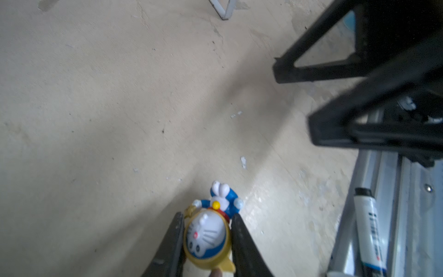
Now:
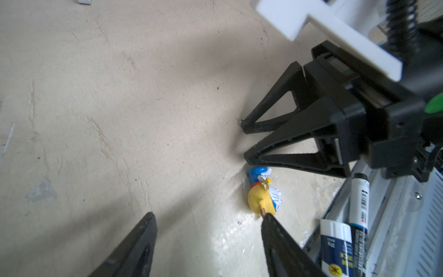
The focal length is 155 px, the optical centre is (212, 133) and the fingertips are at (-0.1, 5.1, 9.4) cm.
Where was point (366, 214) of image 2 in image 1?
[380, 248]
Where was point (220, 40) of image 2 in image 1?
[159, 62]
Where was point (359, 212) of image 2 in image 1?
[372, 246]
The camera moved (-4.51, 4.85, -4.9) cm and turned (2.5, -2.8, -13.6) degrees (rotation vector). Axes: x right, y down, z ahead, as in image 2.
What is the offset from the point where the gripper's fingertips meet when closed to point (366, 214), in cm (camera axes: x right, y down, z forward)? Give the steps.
Same point in image 1: (380, 248)
Lens distortion: small
Corrected for the turn = (380, 248) rotated by (-2.5, 2.8, 13.6) degrees = (368, 307)
Shift in y = 307 - 214 = 93 px
Pixels from centre = 307 - 133 = 174 px
Depth = (focal length * move down - pixels from centre * move ahead) / shift = (155 * 4.85 - 174 * (-4.9)) / 93 = (751.75 - (-852.6)) / 93 = 1604.35 / 93 = 17.3 cm
Right of the camera ≈ 17.2 cm
Down from the camera ≈ 8.4 cm
From the fingertips = (right, down, depth) - fingertips = (17.2, 8.4, 17.3) - (-0.1, 5.1, 9.4) = (17.3, 3.3, 7.9) cm
Is that point where the fingertips would close? no
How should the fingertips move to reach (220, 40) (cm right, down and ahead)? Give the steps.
Same point in image 1: (159, 62)
Lens distortion: small
Corrected for the turn = (159, 62) rotated by (-2.5, 2.8, 13.6) degrees = (185, 62)
Shift in x = 185 - 220 = -35 px
Pixels from centre = 185 - 212 = -27 px
Depth = (focal length * move right - pixels from centre * move ahead) / shift = (155 * (-4.51) - (-27) * (-4.9)) / (-35) = (-699.05 - 132.3) / (-35) = -831.35 / (-35) = 23.8 cm
Right of the camera ≈ 1.2 cm
Down from the camera ≈ -13.4 cm
From the fingertips = (right, down, depth) - fingertips = (1.2, -13.4, 23.8) - (-0.1, 5.1, 9.4) = (1.3, -18.5, 14.4) cm
Is that point where the fingertips would close? no
